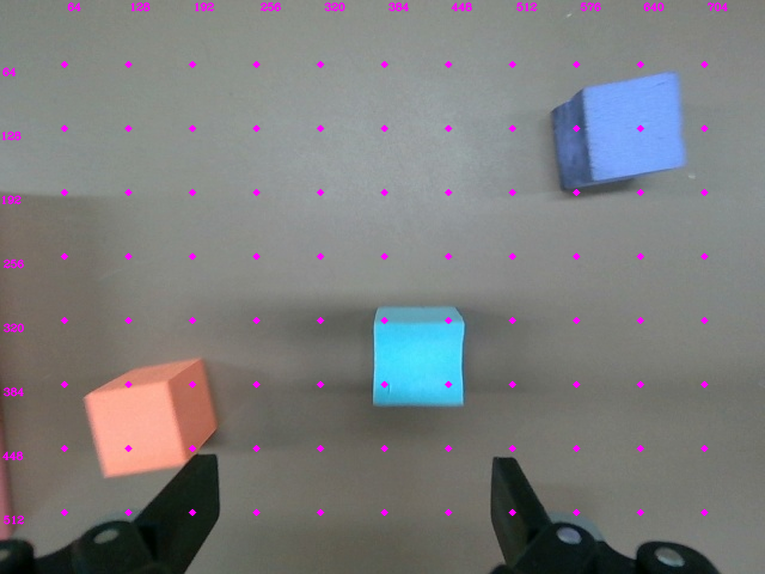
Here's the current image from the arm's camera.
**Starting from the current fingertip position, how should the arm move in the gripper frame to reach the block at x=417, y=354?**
About 31 mm to the right, 8 mm up and 147 mm forward.

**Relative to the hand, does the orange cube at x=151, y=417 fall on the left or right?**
Easy: left.

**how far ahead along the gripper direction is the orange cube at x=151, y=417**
Still 152 mm.

